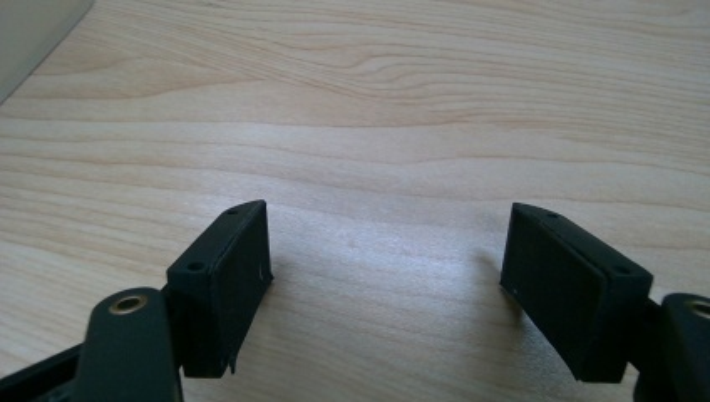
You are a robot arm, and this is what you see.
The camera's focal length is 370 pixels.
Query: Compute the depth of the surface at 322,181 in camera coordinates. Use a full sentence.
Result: Relative to the camera, the surface at 322,181 sits at a depth of 12.3 cm.
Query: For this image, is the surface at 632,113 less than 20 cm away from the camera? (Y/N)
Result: Y.
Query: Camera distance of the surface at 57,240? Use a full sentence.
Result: The surface at 57,240 lies at roughly 11.1 cm from the camera.
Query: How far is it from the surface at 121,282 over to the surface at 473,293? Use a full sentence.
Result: Measured in 3D, the distance from the surface at 121,282 to the surface at 473,293 is 10.2 cm.
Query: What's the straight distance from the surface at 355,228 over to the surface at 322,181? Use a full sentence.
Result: The surface at 355,228 and the surface at 322,181 sit about 2.1 cm from each other.
